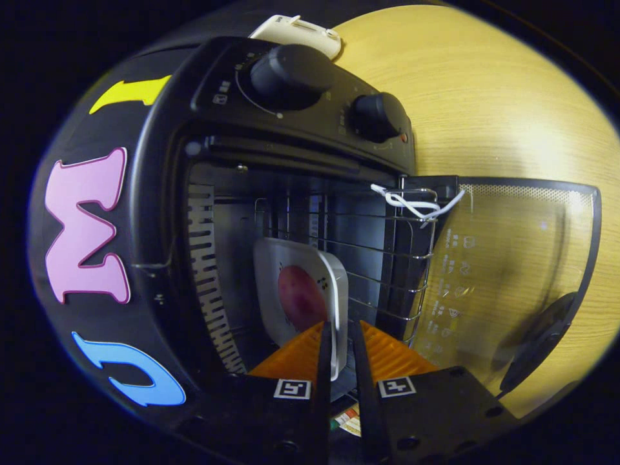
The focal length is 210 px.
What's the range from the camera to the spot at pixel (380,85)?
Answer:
around 17.1 centimetres
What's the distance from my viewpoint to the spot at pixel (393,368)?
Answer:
around 6.8 centimetres
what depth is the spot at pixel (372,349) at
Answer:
around 9.2 centimetres
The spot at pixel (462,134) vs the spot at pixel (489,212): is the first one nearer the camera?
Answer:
no
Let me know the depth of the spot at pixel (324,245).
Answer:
around 19.9 centimetres
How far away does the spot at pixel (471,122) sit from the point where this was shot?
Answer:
around 11.0 centimetres
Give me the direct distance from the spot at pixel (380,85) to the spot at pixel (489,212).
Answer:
around 20.2 centimetres
